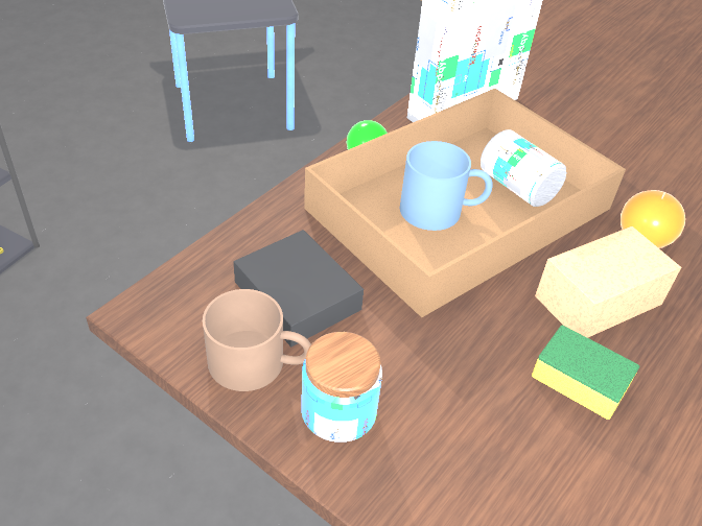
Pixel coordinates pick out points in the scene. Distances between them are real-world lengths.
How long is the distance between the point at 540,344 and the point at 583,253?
0.429 ft

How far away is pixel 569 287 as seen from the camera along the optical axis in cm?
93.0

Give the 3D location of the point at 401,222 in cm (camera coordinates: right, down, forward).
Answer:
(7.3, -5.8, 108.4)

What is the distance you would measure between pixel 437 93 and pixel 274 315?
51.9 centimetres

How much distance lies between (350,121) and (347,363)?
2216 millimetres

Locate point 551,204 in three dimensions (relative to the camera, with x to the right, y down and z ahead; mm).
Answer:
(301, -89, 1135)

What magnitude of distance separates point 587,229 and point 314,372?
0.534 m

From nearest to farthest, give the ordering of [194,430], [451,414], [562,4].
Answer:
[451,414] → [562,4] → [194,430]

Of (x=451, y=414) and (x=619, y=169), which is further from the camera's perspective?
(x=619, y=169)

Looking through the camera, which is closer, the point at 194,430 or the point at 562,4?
the point at 562,4

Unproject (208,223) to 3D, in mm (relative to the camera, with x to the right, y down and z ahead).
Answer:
(-468, -129, 2429)

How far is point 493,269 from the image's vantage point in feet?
3.311

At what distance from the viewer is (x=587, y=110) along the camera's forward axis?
133.1 centimetres

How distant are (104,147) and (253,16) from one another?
728 mm

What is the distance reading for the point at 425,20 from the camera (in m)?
1.146

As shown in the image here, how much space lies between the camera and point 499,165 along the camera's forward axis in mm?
1118

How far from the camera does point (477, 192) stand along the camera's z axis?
1.144m

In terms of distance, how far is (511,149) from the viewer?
1.110 metres

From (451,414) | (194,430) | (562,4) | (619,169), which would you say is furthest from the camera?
(194,430)

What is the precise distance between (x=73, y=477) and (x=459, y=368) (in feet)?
4.042

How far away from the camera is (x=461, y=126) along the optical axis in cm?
122.1

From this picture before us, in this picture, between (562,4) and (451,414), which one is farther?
(562,4)

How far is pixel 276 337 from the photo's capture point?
0.828m
